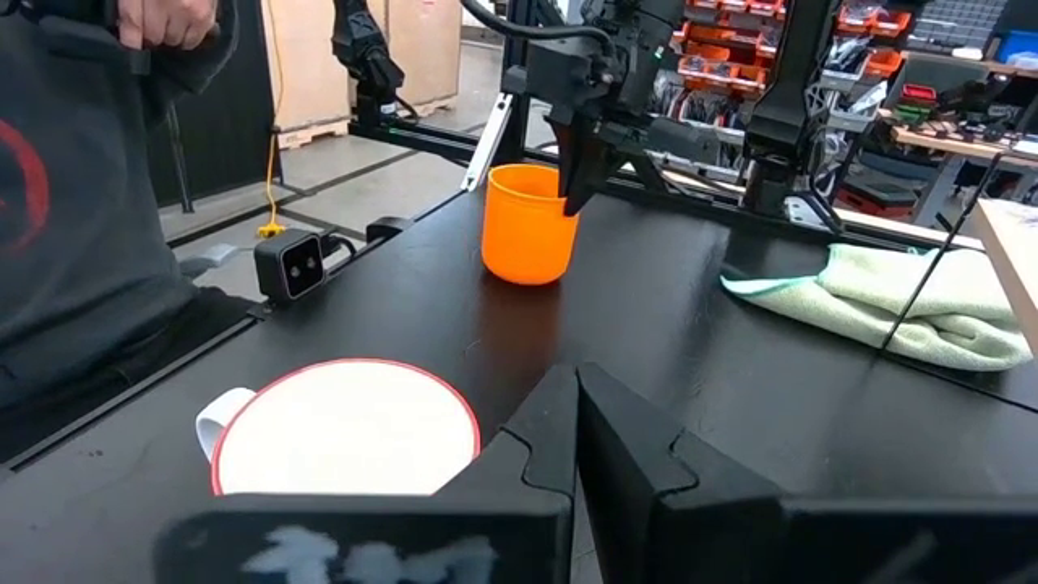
**How much does the orange handled mug measure along its longest side? Answer in inches.**
4.4 inches

**The orange handled mug or the handle seen at (x=224, y=406): which one is nearer the camera?**
The handle

**How wide is the orange handled mug, so I know how far to open the claw? Answer in inches.**
3.1 inches

